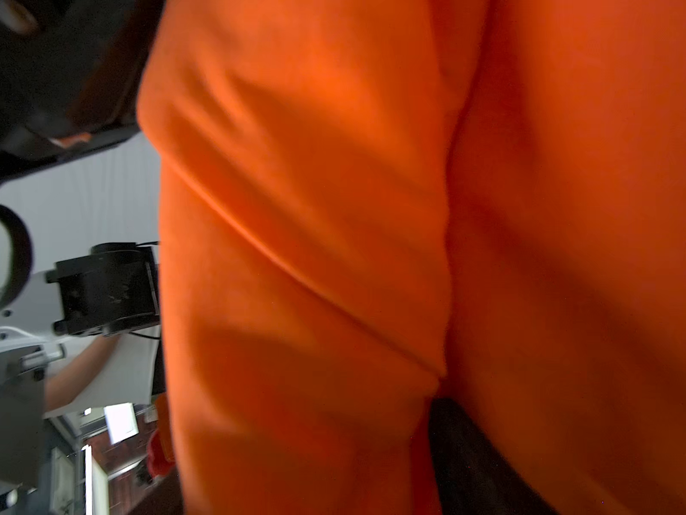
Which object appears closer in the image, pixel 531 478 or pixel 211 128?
pixel 211 128

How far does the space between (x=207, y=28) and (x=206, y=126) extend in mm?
17

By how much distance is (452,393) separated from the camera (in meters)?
0.090

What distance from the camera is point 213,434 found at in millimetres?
60

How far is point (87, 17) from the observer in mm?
59

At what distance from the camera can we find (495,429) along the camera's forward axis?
0.272 ft

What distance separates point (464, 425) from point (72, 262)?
1.100 ft

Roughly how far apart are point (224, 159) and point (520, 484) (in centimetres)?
8.8

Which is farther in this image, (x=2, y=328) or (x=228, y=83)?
(x=2, y=328)

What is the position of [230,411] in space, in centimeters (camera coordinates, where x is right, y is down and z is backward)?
(-2.4, 3.0, -6.0)

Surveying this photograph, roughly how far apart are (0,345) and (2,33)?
30.7cm

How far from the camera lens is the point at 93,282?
0.258 m

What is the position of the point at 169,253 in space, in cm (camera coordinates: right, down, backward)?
(-3.7, -0.1, -5.9)

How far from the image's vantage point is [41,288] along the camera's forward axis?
236mm

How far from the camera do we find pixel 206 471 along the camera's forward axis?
0.195 ft

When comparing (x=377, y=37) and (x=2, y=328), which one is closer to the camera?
(x=377, y=37)

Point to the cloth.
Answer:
[316, 223]

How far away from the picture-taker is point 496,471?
0.223 ft
